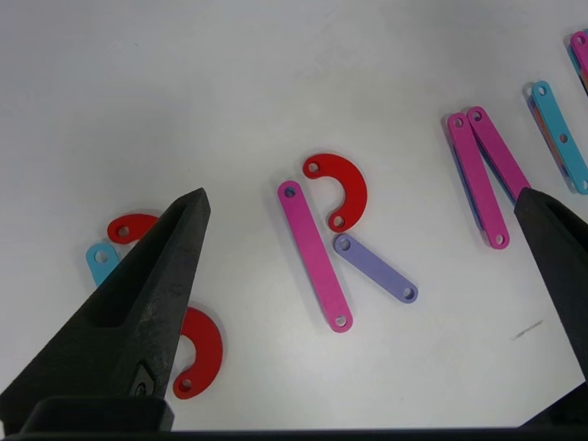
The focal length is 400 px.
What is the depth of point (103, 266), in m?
0.292
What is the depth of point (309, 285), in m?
0.332
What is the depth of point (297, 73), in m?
0.342
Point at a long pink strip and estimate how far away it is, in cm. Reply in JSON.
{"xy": [465, 144], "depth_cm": 35.6}
